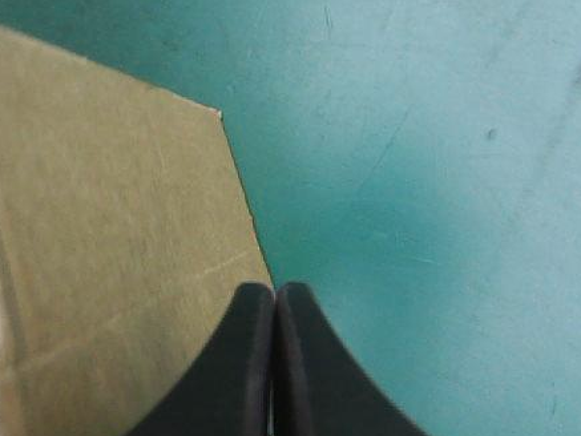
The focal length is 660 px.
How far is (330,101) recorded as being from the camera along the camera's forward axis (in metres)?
0.256

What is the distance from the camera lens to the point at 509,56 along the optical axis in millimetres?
245

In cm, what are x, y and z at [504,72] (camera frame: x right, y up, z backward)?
(8.0, 5.5, -24.6)

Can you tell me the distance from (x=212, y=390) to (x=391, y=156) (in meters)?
0.183

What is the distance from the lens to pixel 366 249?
0.259m

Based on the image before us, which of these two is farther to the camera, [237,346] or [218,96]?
[218,96]

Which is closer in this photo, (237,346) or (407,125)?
(237,346)

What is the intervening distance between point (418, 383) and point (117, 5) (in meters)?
0.192

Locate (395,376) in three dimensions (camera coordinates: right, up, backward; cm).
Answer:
(4.0, -6.1, -26.2)

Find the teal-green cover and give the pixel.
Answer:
(480, 69)

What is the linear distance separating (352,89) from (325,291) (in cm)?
8.0

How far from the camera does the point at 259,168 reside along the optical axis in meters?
0.262

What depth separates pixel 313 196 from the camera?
0.854ft

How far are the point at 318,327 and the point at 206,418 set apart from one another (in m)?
0.029

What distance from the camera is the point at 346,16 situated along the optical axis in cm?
25.2

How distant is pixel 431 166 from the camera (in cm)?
25.3

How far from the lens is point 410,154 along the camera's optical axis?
0.254 m
